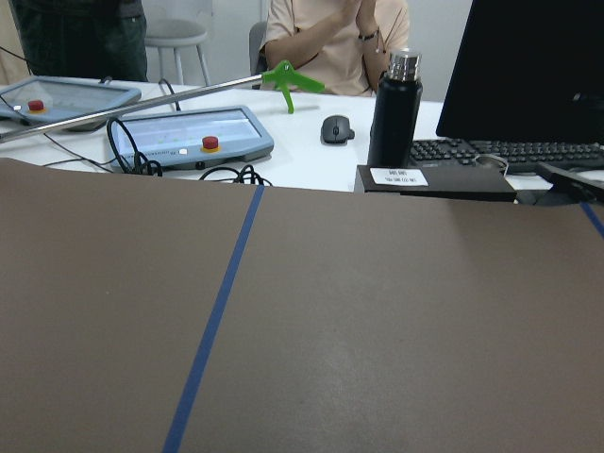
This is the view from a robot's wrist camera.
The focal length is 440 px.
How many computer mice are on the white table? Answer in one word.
One
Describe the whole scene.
A brown surface with blue lines fills the foreground, and behind it is a white table holding control tablets with red buttons, a mouse, a dark bottle, a keyboard and a black screen. A long metal pole with a green end reaches across the table. Two people are partly visible in the background, one of them with hands raised together.
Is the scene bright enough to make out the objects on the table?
Yes, the lighting is even and bright enough to see the objects on the table clearly.
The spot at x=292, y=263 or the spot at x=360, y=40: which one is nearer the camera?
The spot at x=292, y=263
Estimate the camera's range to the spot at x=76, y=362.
32.8 centimeters
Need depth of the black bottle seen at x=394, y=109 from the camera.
67.2 centimeters
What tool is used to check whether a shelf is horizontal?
A spirit level
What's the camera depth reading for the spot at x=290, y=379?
32.3 centimeters
